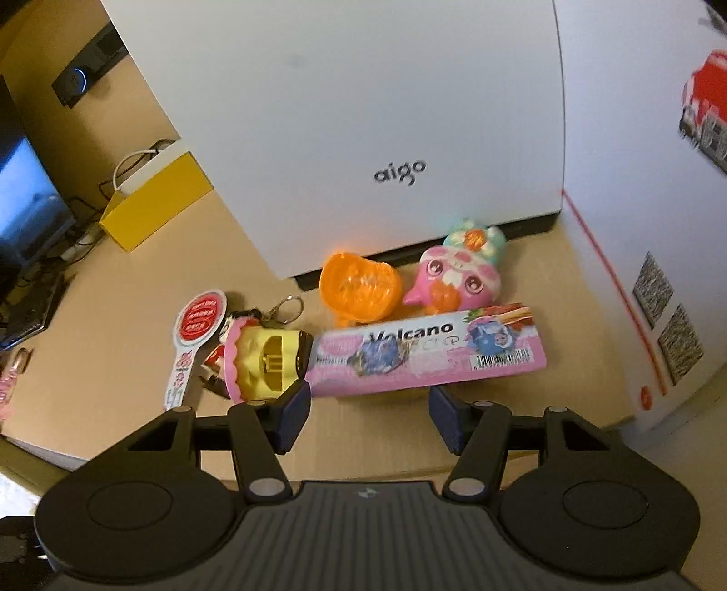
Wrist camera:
Of the pink-and-yellow round toy at pixel (261, 357) and the desk at pixel (114, 346), which is a longer way from the camera?
The desk
Next: the orange translucent ridged shell at pixel (359, 287) or the white box at pixel (364, 114), which is closer to the camera?
The white box
0.33 m — is the flat paddle-shaped snack sachet at pixel (196, 332) closer than that to the camera?
Yes
ok so the pink Volcano packet at pixel (425, 353) and the surface at (249, 457), which one is further away from the camera in this shot
The pink Volcano packet at pixel (425, 353)
what depth is the smooth pink round-bodied toy at pixel (457, 280) at
0.174 m
Guess how far the surface at (416, 182) is from the lens.
0.191 m
hey which is further back, the surface at (445, 513) or the surface at (406, 261)
The surface at (406, 261)
What's the range from the camera to the surface at (474, 421)?
0.090 m
